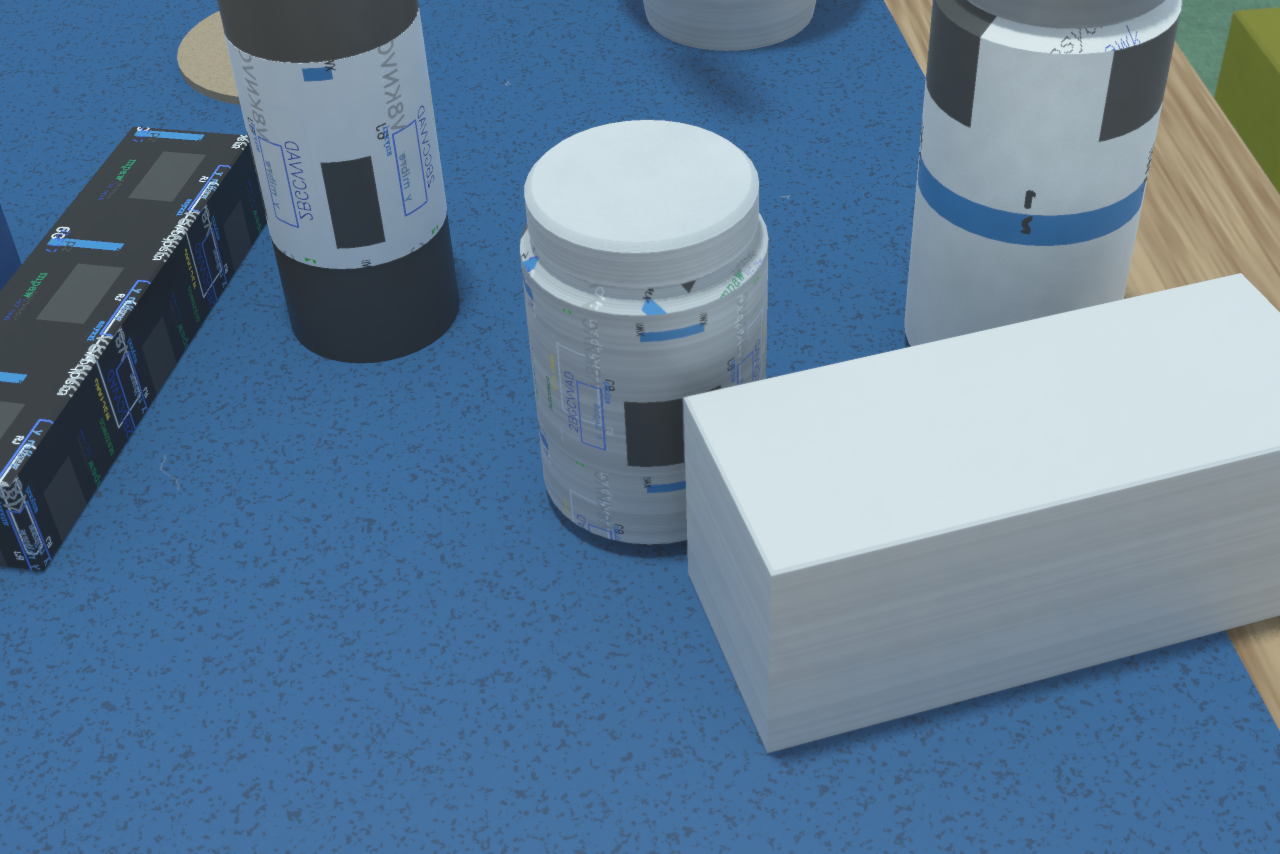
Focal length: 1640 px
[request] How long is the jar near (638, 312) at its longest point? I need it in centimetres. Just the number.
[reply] 12.2
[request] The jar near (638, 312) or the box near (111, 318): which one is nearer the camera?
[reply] jar
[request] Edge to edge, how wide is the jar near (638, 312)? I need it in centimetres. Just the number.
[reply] 6.6
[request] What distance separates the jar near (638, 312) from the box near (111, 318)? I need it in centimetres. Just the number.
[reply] 19.5
